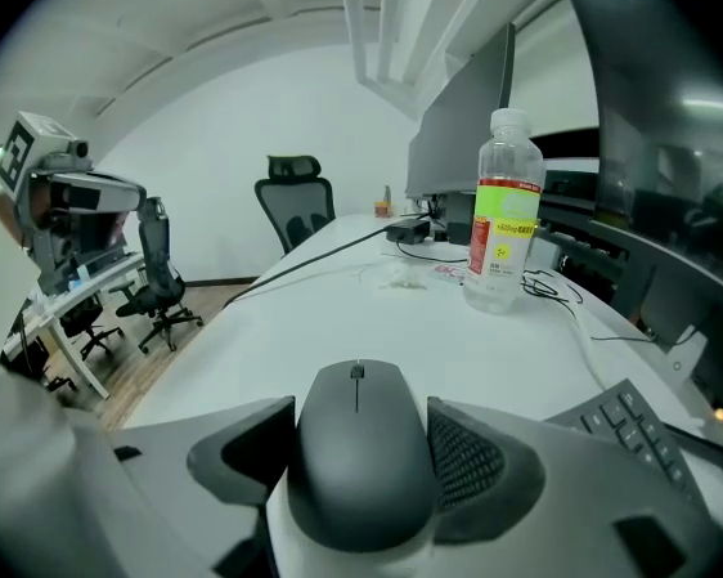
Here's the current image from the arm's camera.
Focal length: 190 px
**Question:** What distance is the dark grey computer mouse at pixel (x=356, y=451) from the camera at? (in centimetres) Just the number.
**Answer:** 7.1

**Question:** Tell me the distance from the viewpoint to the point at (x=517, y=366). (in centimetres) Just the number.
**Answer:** 12.2

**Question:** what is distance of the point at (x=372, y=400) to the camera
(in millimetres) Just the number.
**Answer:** 98

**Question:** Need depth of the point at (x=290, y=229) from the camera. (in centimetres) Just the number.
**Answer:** 102.7

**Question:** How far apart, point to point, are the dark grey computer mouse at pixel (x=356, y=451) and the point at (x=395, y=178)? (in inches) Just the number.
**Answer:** 76.3

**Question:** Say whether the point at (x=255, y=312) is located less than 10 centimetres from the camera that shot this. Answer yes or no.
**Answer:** no

